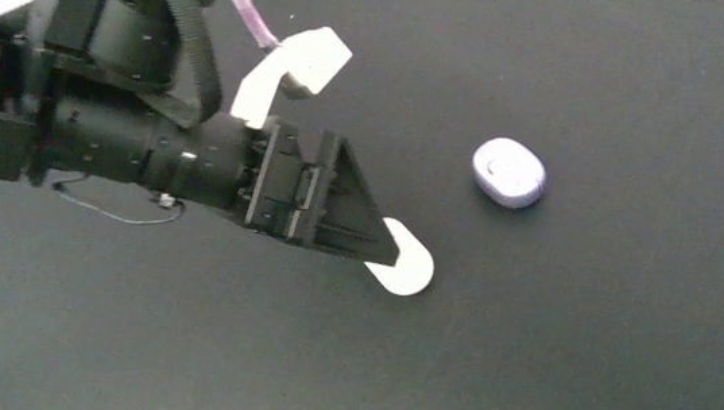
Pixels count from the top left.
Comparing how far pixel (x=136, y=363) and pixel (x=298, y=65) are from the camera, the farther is pixel (x=136, y=363).
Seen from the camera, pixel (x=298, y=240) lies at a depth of 315 millimeters.
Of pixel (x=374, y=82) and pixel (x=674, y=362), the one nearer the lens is pixel (x=674, y=362).
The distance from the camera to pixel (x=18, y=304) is 490 millimeters.
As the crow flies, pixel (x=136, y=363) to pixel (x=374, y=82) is 321 millimeters.
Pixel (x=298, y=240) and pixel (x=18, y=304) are 307 millimeters apart.
